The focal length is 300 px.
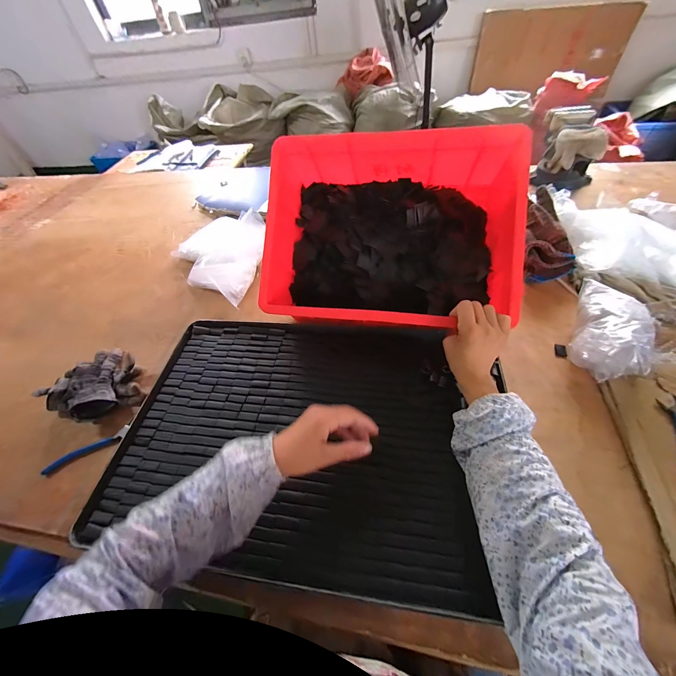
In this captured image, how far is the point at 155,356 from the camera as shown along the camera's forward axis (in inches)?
23.71

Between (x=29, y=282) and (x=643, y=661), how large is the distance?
128.4 centimetres

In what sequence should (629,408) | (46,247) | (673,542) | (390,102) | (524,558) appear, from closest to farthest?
(524,558)
(673,542)
(629,408)
(46,247)
(390,102)

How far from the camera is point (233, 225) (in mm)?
853

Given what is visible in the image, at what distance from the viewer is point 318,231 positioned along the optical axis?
57.7 cm

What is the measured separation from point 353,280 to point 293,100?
2.16 m

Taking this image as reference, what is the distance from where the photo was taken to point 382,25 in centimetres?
138.0

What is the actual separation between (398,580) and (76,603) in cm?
32.7

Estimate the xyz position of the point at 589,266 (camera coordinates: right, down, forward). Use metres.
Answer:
(0.529, -0.149, 0.622)

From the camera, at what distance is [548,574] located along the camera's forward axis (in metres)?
0.27

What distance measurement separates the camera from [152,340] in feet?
2.06

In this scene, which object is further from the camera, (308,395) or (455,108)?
(455,108)

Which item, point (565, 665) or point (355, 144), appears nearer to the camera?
point (565, 665)

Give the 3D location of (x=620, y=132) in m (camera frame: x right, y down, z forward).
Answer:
(1.672, -1.215, 1.755)

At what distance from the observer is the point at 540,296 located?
0.60m

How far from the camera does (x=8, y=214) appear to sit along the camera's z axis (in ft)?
3.62

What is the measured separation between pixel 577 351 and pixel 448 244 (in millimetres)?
272

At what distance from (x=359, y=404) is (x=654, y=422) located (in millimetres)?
419

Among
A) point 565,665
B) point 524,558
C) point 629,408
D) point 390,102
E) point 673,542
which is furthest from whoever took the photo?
point 390,102

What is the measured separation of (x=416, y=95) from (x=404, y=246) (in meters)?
1.64

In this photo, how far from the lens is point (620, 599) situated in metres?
0.25

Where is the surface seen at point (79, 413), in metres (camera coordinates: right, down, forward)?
(-0.423, 0.123, 0.485)

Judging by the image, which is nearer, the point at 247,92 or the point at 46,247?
the point at 46,247
